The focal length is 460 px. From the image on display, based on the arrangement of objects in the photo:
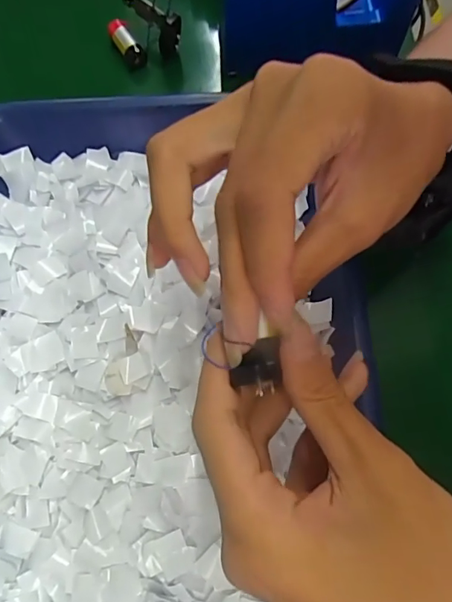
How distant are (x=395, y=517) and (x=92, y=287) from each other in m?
0.209

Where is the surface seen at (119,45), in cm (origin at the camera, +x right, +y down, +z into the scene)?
(-8.2, -19.3, 34.5)

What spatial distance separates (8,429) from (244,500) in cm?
17.3

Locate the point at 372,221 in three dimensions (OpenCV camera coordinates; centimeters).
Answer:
(5.5, -3.0, 17.6)

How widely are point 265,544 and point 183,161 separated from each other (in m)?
0.127

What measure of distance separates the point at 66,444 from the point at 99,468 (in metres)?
0.023

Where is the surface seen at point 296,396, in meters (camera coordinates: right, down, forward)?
(0.024, 0.034, 0.163)

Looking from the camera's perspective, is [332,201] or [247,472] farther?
[332,201]

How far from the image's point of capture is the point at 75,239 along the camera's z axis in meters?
0.290

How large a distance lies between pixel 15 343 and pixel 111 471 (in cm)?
9.7

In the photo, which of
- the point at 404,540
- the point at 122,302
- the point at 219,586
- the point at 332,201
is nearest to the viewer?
the point at 404,540

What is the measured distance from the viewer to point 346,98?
143 millimetres

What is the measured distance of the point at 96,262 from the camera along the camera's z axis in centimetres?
28.5

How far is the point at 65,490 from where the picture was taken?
0.784 feet

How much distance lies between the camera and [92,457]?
246mm

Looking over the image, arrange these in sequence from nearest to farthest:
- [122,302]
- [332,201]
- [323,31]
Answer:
[332,201]
[122,302]
[323,31]

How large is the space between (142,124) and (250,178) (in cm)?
19.5

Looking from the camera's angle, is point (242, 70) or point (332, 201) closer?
point (332, 201)

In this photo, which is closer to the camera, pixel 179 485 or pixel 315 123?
pixel 315 123

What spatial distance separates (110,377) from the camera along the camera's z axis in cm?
26.1

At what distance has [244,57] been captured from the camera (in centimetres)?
33.8

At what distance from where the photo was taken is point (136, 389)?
0.838 ft

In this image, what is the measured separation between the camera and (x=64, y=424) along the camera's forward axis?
25.1 centimetres
